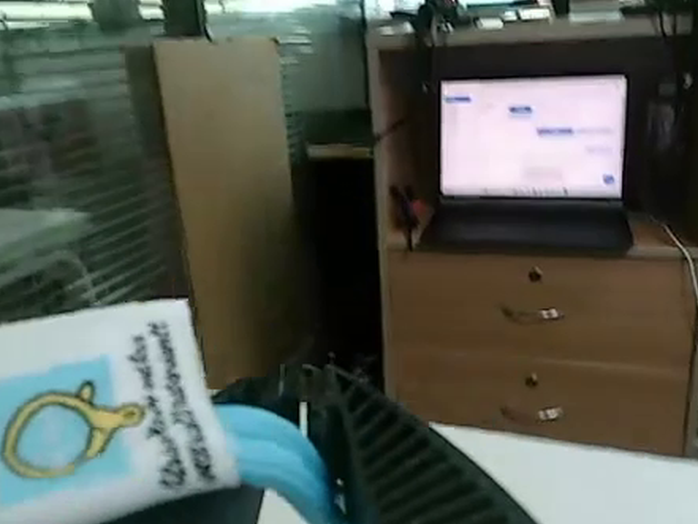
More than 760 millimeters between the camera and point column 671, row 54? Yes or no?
yes
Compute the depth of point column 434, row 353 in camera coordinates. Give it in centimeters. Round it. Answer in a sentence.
From where the picture was taken, point column 434, row 353 is about 133 centimeters away.
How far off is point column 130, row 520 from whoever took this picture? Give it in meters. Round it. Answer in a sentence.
The camera sees point column 130, row 520 at a depth of 0.10 meters.
